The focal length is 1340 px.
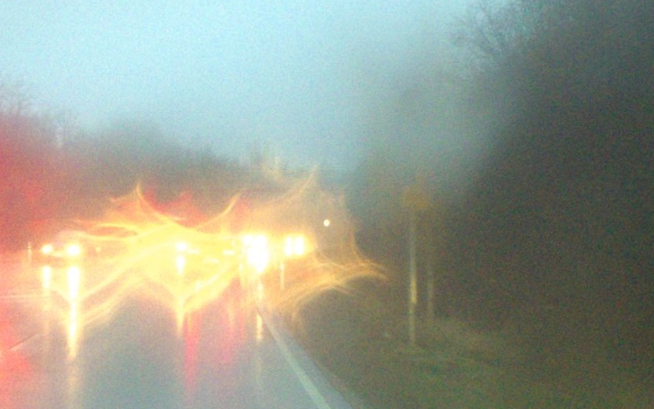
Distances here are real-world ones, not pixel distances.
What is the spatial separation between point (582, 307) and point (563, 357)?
75 centimetres

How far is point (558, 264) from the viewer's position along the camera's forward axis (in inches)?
819

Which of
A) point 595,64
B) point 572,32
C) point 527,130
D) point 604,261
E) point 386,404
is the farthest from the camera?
point 527,130

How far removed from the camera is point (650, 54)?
2061 centimetres

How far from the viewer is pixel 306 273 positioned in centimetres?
4317

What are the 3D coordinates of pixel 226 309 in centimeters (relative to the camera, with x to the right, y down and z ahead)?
(-312, 310, 4142)

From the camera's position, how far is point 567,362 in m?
19.8

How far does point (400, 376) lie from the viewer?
15695mm

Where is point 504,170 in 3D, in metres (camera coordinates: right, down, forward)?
(3.96, -0.71, 30.87)

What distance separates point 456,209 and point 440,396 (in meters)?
5.34

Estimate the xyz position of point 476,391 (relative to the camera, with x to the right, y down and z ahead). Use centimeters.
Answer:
(158, 190, 1444)

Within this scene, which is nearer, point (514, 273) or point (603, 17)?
point (603, 17)

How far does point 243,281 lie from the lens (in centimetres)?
4162

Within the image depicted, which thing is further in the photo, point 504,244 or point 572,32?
point 504,244

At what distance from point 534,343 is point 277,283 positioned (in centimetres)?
1913

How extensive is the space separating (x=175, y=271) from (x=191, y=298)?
0.94 meters

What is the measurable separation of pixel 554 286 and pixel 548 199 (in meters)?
2.19

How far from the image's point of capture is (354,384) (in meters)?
15.0

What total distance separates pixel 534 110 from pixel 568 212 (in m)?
4.87

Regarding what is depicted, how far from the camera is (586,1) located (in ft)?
86.8

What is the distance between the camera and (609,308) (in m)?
20.9

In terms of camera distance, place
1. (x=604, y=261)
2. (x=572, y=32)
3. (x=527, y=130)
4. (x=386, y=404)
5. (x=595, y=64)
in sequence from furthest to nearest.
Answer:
(x=527, y=130) → (x=572, y=32) → (x=604, y=261) → (x=595, y=64) → (x=386, y=404)

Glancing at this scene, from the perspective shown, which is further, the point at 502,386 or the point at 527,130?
the point at 527,130
